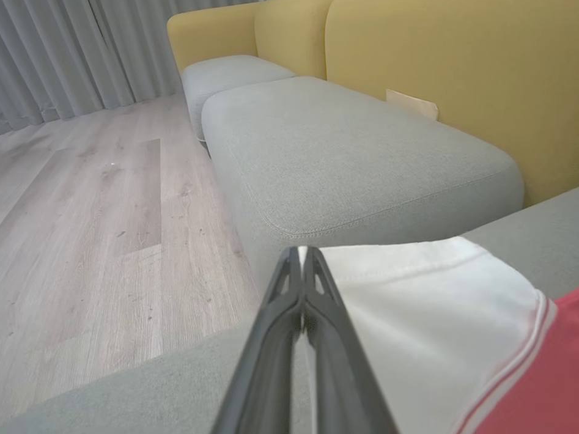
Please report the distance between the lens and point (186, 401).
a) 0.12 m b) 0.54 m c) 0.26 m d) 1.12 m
c)
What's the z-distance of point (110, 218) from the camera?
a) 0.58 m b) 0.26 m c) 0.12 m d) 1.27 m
d)
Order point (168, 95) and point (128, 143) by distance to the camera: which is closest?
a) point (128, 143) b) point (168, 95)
a)
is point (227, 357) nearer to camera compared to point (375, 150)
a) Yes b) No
a)
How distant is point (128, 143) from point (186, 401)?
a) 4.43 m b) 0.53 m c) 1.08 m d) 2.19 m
d)
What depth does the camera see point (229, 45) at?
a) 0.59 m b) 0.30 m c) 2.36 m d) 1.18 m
c)
